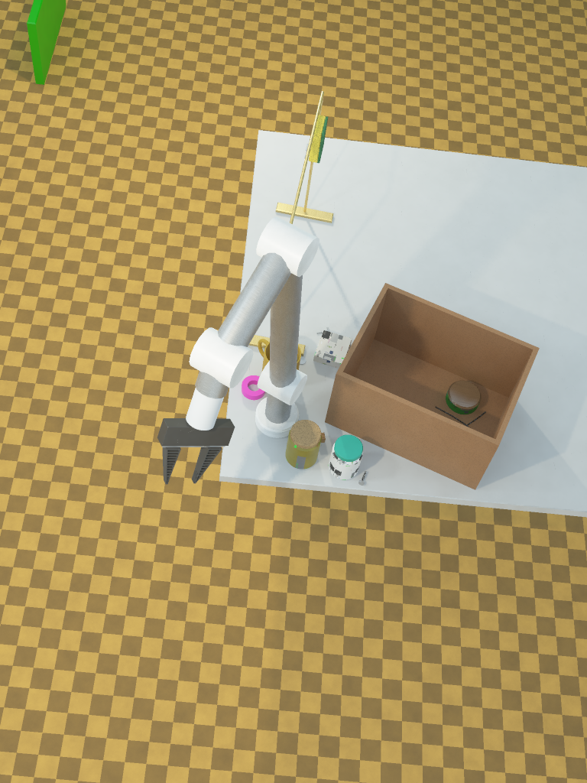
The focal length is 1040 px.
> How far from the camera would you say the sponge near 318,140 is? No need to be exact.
8 ft
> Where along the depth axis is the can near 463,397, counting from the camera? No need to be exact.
9 ft
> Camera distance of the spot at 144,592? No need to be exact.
10 ft
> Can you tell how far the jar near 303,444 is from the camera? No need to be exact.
8 ft
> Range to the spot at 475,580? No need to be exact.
11 ft
